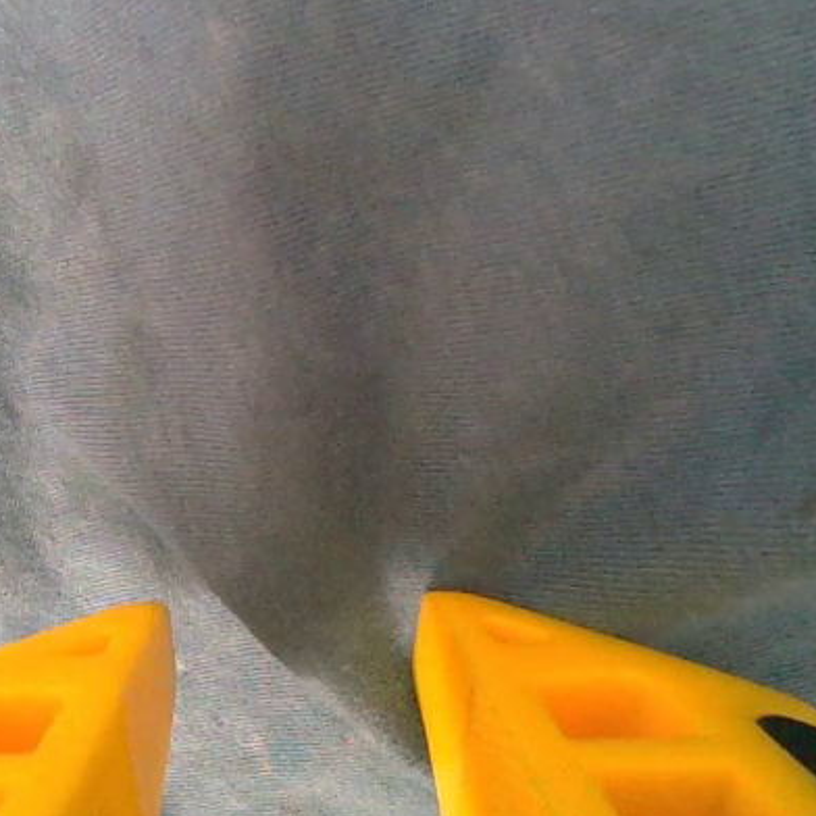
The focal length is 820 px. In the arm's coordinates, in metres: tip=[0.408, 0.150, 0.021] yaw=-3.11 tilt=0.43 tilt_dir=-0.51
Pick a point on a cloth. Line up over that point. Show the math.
Cloth: at (284, 232)
Spot straight below the gripper: (314, 612)
Gap right in the picture ≈ -0.003 m
Gap up in the picture ≈ 0.046 m
Picture right, in the arm's axes = (cos(yaw), sin(yaw)) = (cos(-3.11), sin(-3.11)) = (-1.000, -0.032)
Picture up, in the arm's axes = (-sin(yaw), cos(yaw)) = (0.032, -1.000)
Move = gap right × picture right + gap up × picture up = -0.003 × (-1.000, -0.032) + 0.046 × (0.032, -1.000) = (0.004, -0.046) m
Goal = tip + move = (0.408, 0.150) + (0.004, -0.046) = (0.412, 0.104) m
Distance to move = √(0.004² + (-0.046)²) = 0.046 m
Already lined up (within 0.02 m)? 0.046 ≥ 0.02, so no
